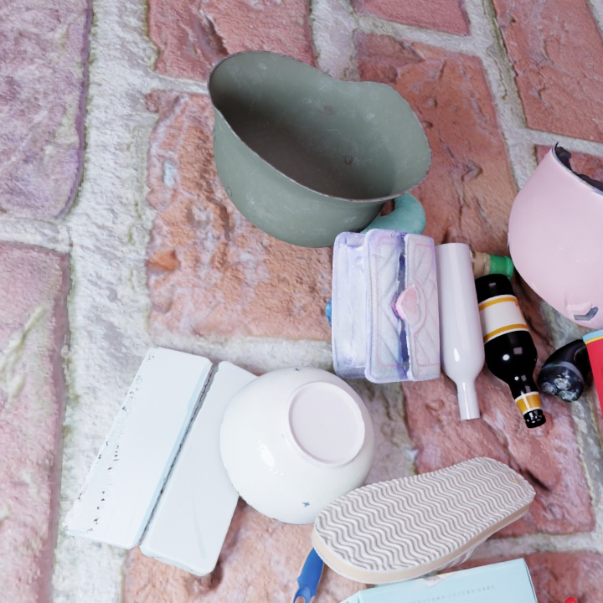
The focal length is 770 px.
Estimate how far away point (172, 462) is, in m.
0.686
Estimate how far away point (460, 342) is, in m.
0.840
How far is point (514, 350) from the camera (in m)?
0.859
